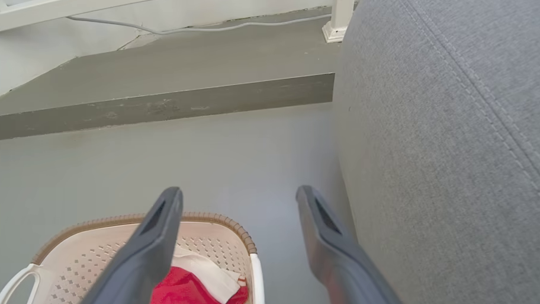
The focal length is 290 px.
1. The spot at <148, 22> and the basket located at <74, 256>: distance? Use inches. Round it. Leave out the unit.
28
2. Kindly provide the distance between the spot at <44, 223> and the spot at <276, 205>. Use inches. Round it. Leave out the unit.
18
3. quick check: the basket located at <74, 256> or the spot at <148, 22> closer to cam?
basket located at <74, 256>
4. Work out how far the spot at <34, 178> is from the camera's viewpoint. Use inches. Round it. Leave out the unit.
23
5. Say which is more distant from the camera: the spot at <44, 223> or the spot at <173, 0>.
spot at <173, 0>
